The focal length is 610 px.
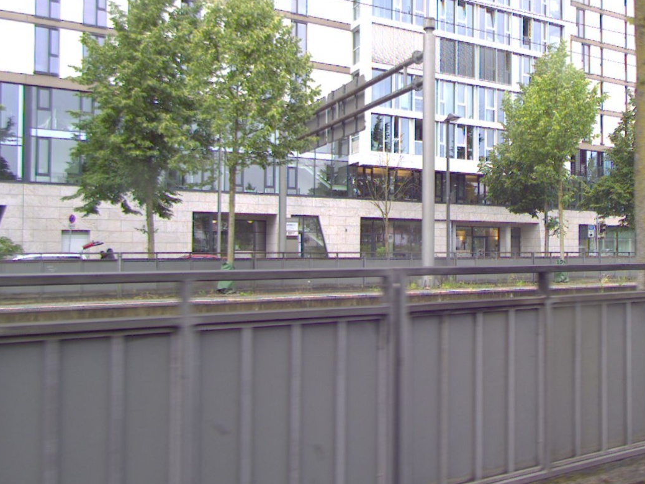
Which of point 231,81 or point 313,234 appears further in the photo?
point 313,234

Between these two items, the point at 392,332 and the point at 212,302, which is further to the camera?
the point at 212,302

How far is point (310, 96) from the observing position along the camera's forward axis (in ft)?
47.6

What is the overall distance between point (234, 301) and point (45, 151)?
28317mm

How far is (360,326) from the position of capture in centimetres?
965

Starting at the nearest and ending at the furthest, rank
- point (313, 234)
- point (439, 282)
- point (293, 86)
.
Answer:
point (293, 86) → point (439, 282) → point (313, 234)

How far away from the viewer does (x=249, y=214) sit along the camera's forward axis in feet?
139

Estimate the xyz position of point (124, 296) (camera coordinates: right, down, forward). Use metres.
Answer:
(-3.61, 0.96, 12.14)

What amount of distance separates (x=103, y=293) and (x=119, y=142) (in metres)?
10.3

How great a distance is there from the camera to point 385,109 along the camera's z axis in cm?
4095

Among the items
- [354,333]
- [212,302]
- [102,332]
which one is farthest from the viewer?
[212,302]

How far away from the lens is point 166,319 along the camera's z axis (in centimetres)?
1095

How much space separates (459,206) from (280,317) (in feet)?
119

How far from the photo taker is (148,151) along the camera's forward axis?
25.1 meters

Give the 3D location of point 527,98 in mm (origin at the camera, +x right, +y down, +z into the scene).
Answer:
(5953, -4005, 17002)

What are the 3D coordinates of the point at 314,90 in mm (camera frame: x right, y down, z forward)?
(-147, -3303, 14009)

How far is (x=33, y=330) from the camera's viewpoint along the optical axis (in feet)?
33.1

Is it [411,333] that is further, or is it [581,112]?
[581,112]

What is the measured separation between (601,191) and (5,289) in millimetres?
33938

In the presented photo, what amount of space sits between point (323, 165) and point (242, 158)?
30209 millimetres

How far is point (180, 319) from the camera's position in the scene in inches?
434

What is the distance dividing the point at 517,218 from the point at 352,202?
16599 millimetres

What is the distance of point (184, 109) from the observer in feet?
76.4
